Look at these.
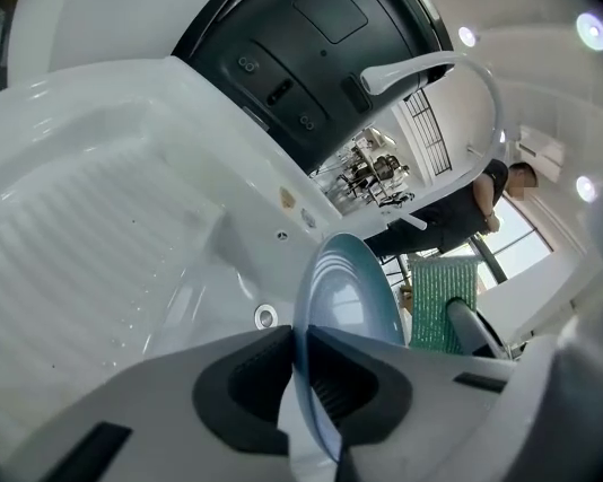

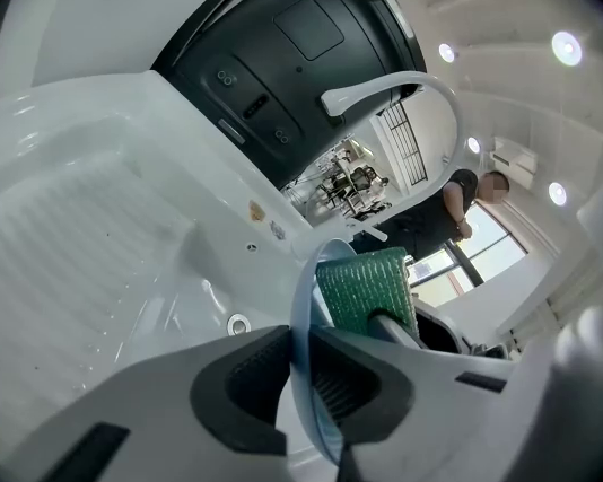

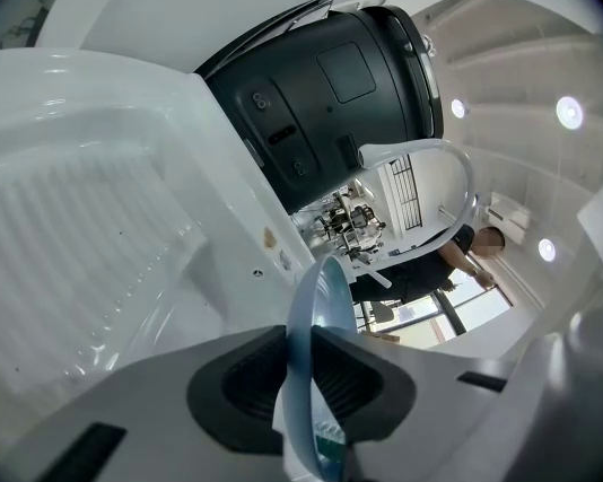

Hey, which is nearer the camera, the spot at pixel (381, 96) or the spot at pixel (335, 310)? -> the spot at pixel (335, 310)
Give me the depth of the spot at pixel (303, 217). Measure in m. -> 2.87 m
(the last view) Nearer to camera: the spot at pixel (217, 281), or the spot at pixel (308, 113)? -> the spot at pixel (217, 281)
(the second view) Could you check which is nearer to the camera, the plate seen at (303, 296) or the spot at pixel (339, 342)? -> the spot at pixel (339, 342)
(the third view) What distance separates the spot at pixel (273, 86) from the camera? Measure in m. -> 0.37 m
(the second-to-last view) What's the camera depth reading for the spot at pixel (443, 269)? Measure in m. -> 4.18 m
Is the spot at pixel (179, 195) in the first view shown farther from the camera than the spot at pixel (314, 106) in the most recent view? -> nope
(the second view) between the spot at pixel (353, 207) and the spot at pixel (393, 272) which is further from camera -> the spot at pixel (353, 207)
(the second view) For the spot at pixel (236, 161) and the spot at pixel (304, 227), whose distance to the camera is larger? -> the spot at pixel (304, 227)
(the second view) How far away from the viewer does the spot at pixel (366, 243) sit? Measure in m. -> 1.02 m
